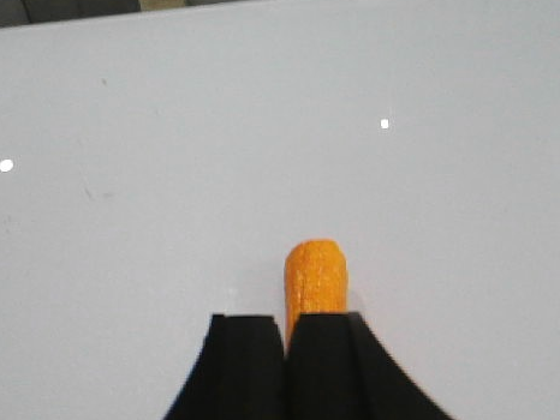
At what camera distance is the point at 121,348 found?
0.428 m

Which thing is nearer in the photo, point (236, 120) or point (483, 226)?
point (483, 226)

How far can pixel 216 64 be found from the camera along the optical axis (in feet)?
2.305

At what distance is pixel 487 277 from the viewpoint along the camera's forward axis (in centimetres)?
43.3

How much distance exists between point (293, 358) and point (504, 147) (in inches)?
19.04

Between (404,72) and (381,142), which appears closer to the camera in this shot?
(381,142)

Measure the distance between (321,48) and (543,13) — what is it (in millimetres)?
261

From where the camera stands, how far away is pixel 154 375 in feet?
1.344

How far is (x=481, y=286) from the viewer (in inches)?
16.88

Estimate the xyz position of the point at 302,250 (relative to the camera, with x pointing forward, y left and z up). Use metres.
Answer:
(0.416, -0.016, -0.028)

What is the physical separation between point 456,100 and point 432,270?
8.79 inches

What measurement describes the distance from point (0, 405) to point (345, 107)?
1.323 ft

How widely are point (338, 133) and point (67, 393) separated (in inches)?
12.99

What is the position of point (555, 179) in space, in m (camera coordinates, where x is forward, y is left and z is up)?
(0.495, -0.229, 0.026)

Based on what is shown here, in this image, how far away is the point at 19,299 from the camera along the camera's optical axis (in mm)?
473

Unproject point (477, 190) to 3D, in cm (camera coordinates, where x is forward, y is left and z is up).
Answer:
(49.8, -16.6, 1.7)

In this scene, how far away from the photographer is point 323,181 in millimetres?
529

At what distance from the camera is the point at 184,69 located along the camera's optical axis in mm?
705

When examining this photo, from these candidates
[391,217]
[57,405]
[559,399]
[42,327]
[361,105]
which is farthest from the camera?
[361,105]

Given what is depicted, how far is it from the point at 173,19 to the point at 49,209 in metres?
0.371

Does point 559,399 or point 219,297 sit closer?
point 559,399

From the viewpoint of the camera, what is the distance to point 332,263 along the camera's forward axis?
1.327ft

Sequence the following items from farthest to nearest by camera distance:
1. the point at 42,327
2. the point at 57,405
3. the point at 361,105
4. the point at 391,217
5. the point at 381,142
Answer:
the point at 361,105 > the point at 381,142 > the point at 391,217 > the point at 42,327 > the point at 57,405
